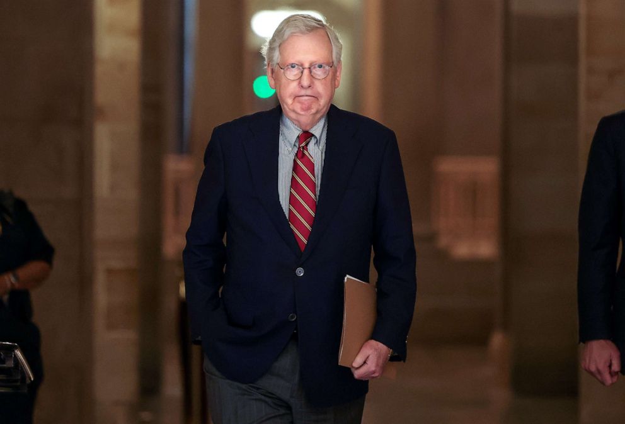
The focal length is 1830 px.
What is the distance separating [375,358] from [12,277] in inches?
155

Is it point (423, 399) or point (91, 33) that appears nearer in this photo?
point (91, 33)

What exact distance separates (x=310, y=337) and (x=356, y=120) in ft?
2.47

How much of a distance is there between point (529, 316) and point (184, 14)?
1299cm

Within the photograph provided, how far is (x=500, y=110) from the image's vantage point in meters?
16.3

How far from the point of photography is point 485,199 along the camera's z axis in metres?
26.0

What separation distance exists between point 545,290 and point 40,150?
247 inches

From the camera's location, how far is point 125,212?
47.6 ft

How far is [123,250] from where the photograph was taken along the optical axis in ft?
47.6

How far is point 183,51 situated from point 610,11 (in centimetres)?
1382

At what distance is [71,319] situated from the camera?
10.2 metres

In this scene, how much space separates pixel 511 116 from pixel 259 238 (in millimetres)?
9760

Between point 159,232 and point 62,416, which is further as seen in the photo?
point 159,232

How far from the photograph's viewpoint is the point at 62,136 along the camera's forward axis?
10041mm

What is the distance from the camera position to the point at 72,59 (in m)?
10.1

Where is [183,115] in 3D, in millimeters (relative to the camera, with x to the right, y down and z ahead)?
(-1773, -1331, 25162)

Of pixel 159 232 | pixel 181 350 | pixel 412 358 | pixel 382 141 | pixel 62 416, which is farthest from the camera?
pixel 412 358

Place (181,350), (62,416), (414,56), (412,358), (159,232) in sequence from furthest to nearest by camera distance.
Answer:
(414,56), (412,358), (159,232), (181,350), (62,416)

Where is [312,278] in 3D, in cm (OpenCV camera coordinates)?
(0, 21, 565)

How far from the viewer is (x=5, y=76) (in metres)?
9.60

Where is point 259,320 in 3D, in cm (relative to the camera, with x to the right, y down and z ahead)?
(-16, 34, 568)

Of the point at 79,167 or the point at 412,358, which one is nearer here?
the point at 79,167

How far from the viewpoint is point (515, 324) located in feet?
50.0
